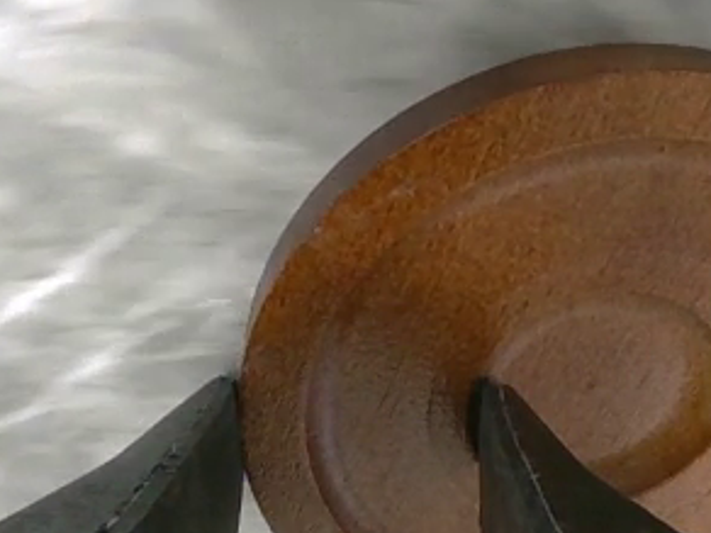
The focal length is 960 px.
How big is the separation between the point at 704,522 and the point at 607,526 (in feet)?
0.248

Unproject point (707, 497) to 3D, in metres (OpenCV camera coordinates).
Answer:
(0.056, 0.037, 0.150)

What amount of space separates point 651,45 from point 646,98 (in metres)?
0.012

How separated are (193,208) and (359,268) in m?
0.026

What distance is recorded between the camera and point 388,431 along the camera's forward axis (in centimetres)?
14.2

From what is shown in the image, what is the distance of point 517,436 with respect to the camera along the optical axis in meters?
0.115

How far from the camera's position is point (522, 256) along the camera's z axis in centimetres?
12.9

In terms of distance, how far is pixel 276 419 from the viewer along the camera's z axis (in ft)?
0.452

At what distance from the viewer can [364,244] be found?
12.5 cm

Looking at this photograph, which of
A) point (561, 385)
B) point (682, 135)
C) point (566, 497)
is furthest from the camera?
point (561, 385)

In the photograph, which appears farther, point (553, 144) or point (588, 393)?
point (588, 393)

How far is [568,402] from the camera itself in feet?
0.469

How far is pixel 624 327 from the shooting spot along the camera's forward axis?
0.447 feet

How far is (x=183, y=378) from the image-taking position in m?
0.150

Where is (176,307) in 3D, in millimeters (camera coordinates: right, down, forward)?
(-26, 6, 144)

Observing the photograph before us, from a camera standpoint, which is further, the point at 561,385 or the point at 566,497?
the point at 561,385

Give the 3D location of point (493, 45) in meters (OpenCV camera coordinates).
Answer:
(0.018, -0.029, 0.124)

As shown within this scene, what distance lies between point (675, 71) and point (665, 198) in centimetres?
1.8

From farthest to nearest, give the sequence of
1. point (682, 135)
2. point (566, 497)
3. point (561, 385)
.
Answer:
point (561, 385) → point (682, 135) → point (566, 497)

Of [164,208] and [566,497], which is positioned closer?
[566,497]

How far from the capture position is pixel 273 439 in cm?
13.9

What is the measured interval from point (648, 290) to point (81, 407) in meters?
0.089
